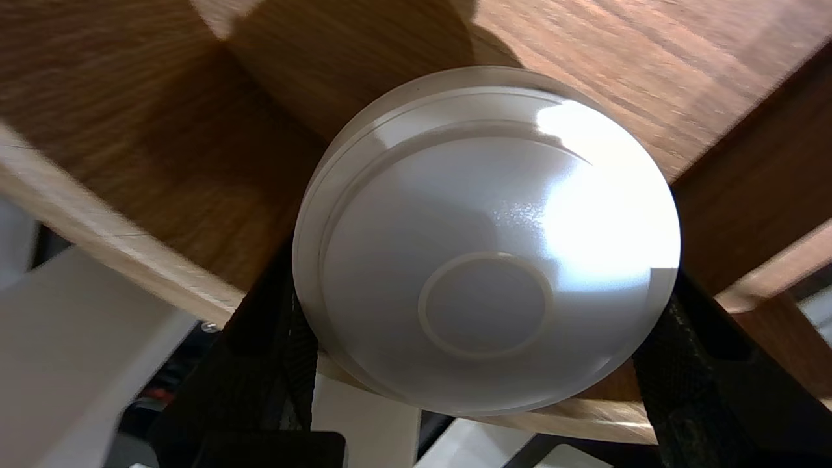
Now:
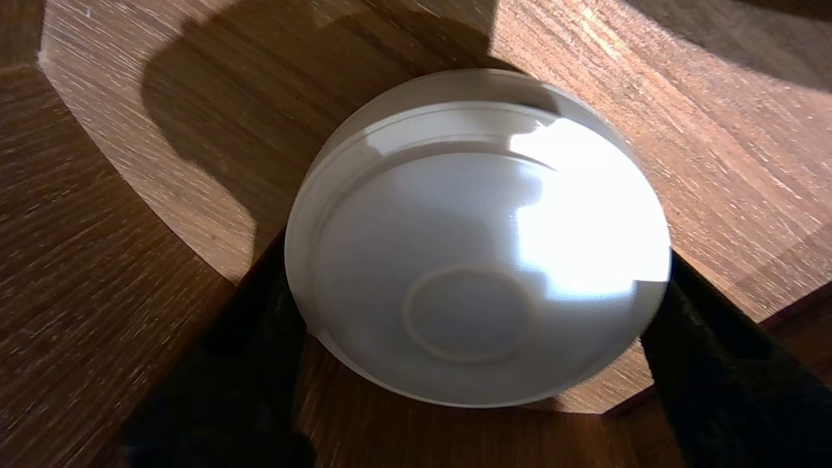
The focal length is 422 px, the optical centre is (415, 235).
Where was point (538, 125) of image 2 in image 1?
moved
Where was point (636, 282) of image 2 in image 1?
on the gripper
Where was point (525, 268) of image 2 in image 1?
moved
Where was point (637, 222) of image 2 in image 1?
moved
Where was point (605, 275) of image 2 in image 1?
moved
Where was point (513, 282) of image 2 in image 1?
moved
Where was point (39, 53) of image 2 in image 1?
out of view
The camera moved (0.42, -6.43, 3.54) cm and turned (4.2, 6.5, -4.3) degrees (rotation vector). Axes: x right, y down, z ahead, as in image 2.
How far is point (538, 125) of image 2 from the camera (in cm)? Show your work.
Same point in image 1: it moved, so can't triangulate
Depth ≈ 6.7 cm
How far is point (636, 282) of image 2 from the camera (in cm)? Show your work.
Same point in image 1: it moves with the camera, so can't triangulate
Depth ≈ 7.7 cm
